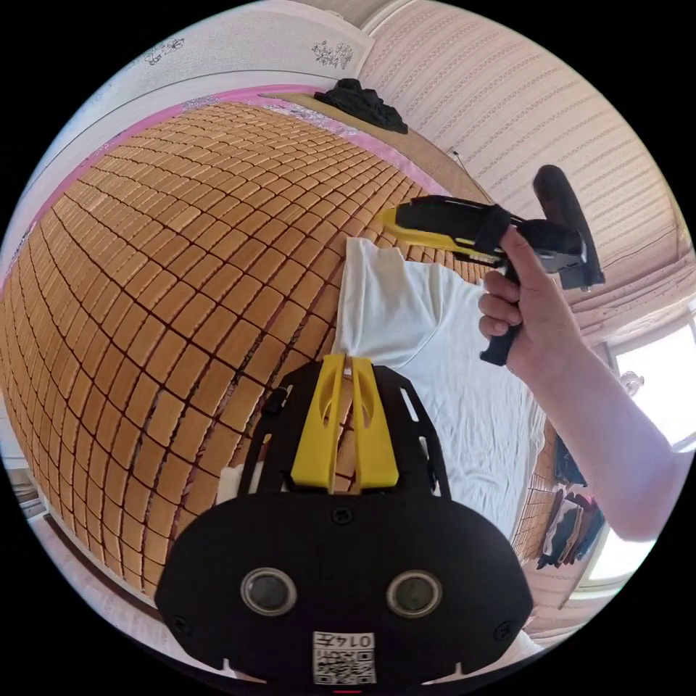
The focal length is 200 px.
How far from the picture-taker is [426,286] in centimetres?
26.6

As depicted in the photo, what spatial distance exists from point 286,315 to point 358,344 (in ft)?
0.24

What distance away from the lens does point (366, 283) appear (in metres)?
0.22

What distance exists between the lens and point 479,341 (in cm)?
31.0

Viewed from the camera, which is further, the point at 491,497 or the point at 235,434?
the point at 491,497

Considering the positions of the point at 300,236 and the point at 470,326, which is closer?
the point at 300,236

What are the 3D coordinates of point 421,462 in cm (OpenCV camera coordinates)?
(2.5, 3.8, 6.4)

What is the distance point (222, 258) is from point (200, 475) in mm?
198

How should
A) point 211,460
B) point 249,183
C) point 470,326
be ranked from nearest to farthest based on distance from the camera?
point 211,460 → point 249,183 → point 470,326

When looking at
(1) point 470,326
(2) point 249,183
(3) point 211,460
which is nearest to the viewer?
(3) point 211,460

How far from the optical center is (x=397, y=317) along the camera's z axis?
22.4 centimetres

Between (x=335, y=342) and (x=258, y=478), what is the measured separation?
0.14 metres

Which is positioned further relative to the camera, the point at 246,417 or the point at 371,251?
the point at 371,251

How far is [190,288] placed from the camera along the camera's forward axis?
148 millimetres

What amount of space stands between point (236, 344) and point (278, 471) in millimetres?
131

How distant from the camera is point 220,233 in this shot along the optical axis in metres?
0.17

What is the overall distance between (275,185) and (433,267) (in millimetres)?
262

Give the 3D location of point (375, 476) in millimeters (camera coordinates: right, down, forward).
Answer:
(8, 40, 61)

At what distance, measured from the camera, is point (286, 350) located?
0.17 meters

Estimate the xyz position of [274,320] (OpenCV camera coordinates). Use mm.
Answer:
(-70, -30, 176)

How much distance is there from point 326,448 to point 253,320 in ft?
0.46

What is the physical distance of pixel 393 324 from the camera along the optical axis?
0.22 metres

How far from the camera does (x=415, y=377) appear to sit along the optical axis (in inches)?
8.85
